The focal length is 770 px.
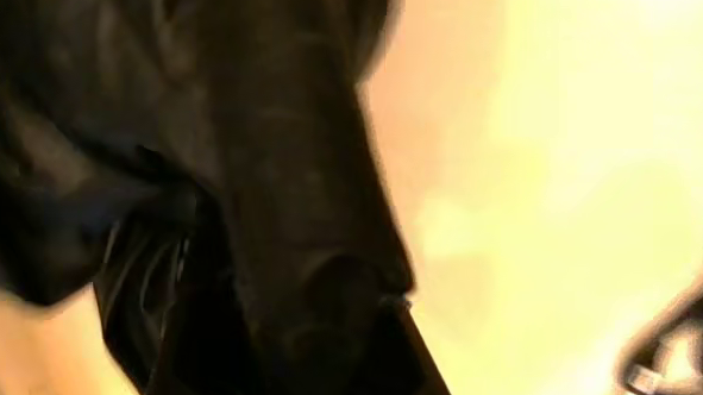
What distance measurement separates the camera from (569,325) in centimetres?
35.7

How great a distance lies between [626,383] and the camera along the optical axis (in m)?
0.39

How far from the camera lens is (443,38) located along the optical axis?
0.910 ft

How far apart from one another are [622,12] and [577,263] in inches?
4.09

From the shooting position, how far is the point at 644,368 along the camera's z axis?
0.39 metres

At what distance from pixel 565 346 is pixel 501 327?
38 mm

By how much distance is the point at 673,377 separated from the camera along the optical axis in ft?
1.31

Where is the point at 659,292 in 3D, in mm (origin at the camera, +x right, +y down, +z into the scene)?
(132, 42, 369)

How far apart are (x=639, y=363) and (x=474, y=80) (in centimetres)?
17.6

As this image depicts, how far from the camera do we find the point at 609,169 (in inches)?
13.01

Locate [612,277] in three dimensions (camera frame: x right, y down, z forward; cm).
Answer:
(10.8, 3.4, 35.5)

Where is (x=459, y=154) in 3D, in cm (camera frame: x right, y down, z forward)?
(3.8, -1.6, 29.9)

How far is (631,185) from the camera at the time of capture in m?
0.34

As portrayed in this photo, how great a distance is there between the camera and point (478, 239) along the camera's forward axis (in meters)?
0.32

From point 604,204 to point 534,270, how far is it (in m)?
0.04

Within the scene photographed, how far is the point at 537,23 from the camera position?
0.952 feet

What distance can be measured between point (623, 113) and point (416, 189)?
3.50 inches

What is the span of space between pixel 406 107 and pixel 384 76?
0.01m
